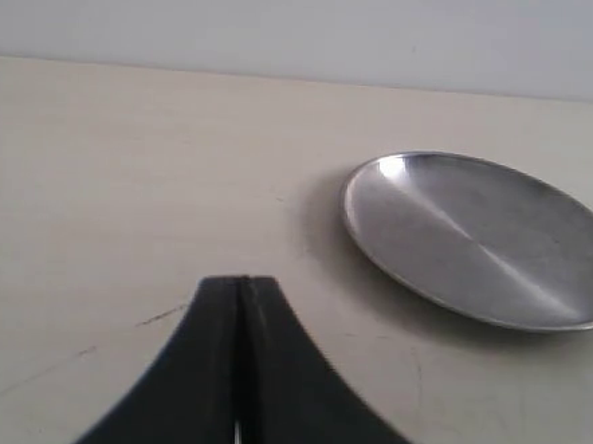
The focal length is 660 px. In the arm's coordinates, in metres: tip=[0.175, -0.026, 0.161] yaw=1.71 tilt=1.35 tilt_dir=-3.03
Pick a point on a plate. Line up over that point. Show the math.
Plate: at (486, 239)
Spot straight below the gripper: below the image
Gap right in the image ≈ 0.201 m
Gap up in the image ≈ 0.280 m
Image right, in the arm's axes = (cos(yaw), sin(yaw)) = (cos(1.71), sin(1.71)) = (-0.139, 0.990)
Image up, in the arm's axes = (-sin(yaw), cos(yaw)) = (-0.990, -0.139)
Move = gap right · image right + gap up · image up = 0.201 · (-0.139, 0.990) + 0.280 · (-0.990, -0.139) = (-0.305, 0.160) m
New position = tip + move = (0.175, -0.026) + (-0.305, 0.160) = (-0.130, 0.134) m
Distance to move = √((-0.305)² + 0.160²) = 0.344 m
Lined up before moving (within 0.02 m)? 0.344 ≥ 0.02, so no
